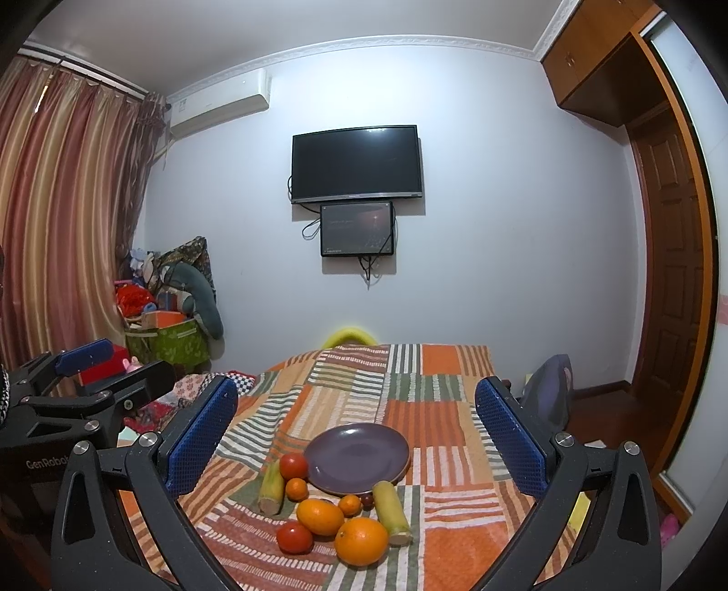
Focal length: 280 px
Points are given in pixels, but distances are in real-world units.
From the spot at pixel column 203, row 218 to the spot at pixel column 172, row 404 it is four feet.
Looking through the camera, the spot at pixel column 413, row 127 is about four feet away.
Seen from the camera, the spot at pixel column 172, row 404 lies at a depth of three feet.
The distance from the camera to the spot at pixel column 539, row 130 is four feet.
